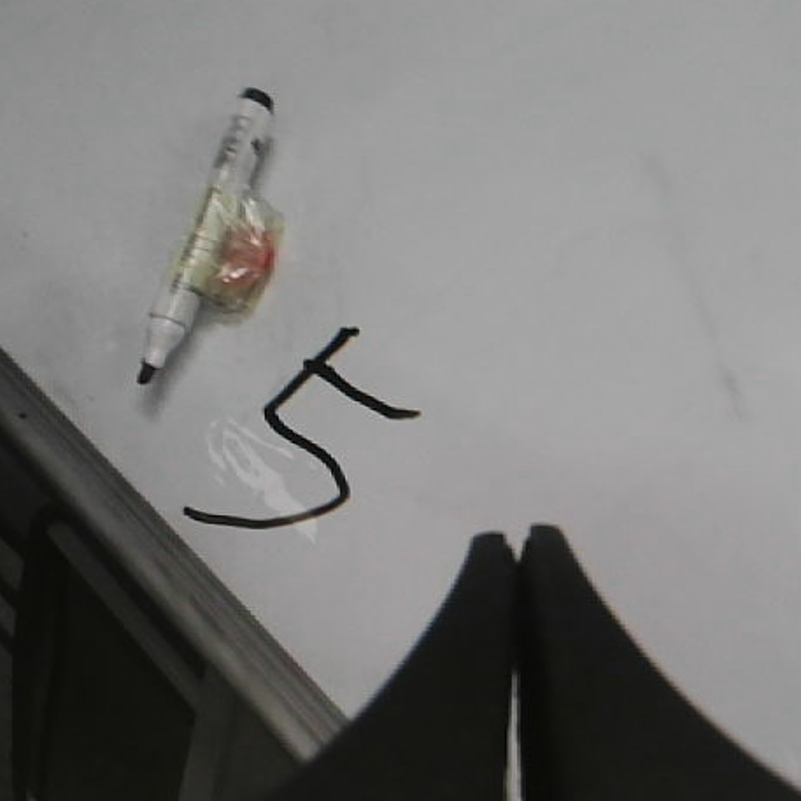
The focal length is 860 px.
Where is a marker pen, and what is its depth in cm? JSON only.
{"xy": [191, 283], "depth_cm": 32.8}
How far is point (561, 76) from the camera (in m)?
0.35
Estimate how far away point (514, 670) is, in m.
0.09
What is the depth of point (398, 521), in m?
0.29
